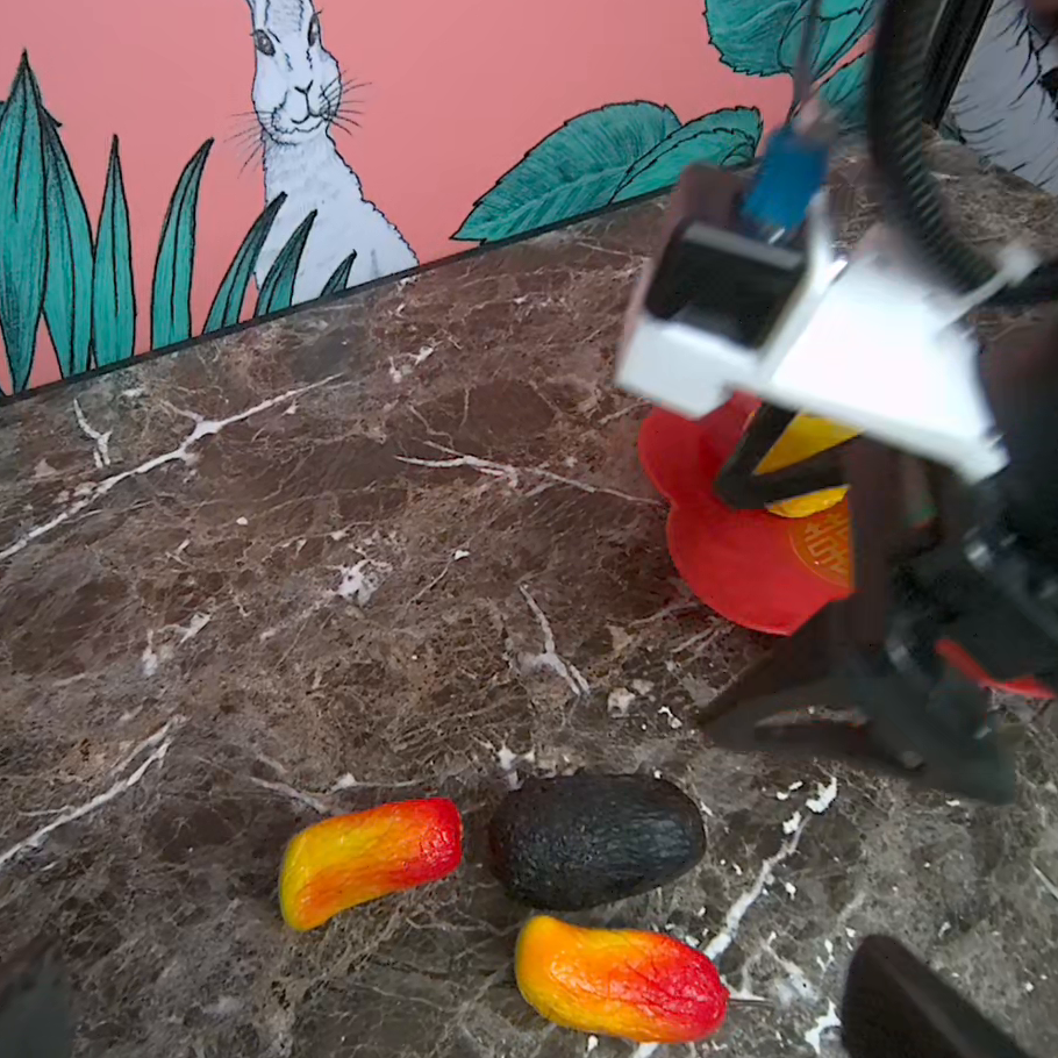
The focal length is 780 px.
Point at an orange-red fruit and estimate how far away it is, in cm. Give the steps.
Pixel: (355, 858)
Opposite edges: (280, 889), (461, 818)
Apparent size = sqrt((461 - 280)^2 + (889 - 818)^2) = 194 px
Real size ≈ 7.9 cm
Distance from the camera = focal length * real size / apparent size = 780 * 7.9 / 194 = 31.8 cm
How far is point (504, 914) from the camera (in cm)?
34.3
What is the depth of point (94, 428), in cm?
53.4
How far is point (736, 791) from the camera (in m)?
0.375
